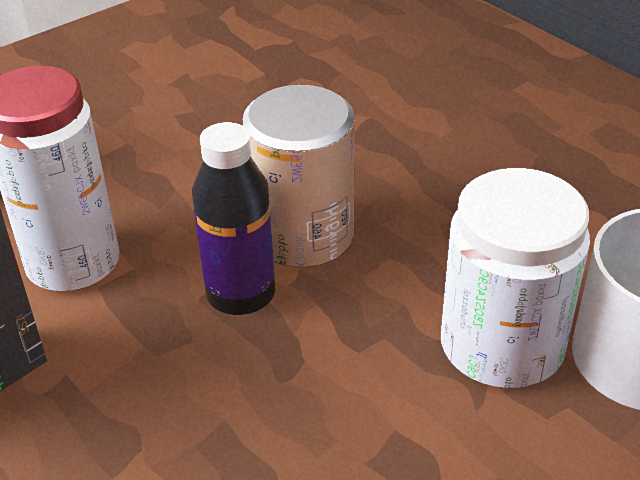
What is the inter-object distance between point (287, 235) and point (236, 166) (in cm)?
9.4

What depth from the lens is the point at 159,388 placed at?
61.4 centimetres

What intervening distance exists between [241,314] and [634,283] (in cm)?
26.1

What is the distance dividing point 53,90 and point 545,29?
54.9 centimetres

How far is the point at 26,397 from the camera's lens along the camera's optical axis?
61.1cm

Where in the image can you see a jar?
(54, 180)

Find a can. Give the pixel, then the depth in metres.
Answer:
(305, 171), 0.632 metres

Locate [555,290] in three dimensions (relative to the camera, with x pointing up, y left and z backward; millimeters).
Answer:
(-28, -132, -550)

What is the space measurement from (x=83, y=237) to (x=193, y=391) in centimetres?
12.9

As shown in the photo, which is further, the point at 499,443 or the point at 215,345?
the point at 215,345

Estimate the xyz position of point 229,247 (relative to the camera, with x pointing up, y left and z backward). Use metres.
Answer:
(-0.005, 0.057, -0.619)

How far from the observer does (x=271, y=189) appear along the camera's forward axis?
2.126ft

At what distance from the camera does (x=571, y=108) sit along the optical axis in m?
0.836

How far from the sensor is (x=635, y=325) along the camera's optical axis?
555 millimetres

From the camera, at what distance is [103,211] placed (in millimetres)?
657

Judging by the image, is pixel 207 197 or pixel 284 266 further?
pixel 284 266

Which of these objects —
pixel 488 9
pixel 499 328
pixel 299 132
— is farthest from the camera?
pixel 488 9

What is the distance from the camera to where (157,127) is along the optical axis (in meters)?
0.826

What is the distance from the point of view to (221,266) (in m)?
0.632
